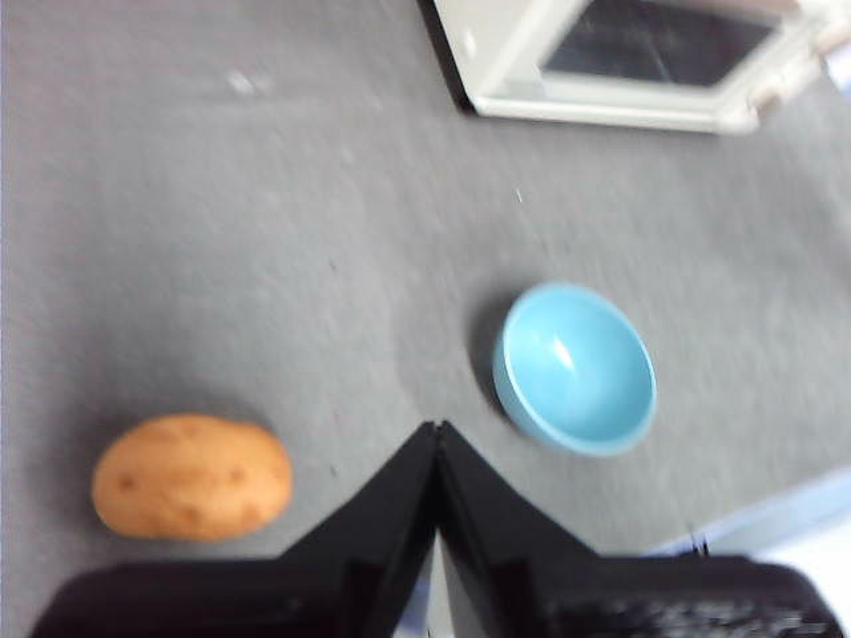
[request] Is the potato at (190, 476) on the left or right of the gripper as seen in the photo?
1) left 2) right
[reply] 1) left
[request] fingertips to the potato at (190, 476), forward component along the approach axis only?
1) 0.08 metres 2) 0.14 metres
[reply] 2) 0.14 metres
[request] In the wrist camera image, does the gripper need to move up or down to point straight at the potato at (190, 476)?
1) down 2) up
[reply] 1) down
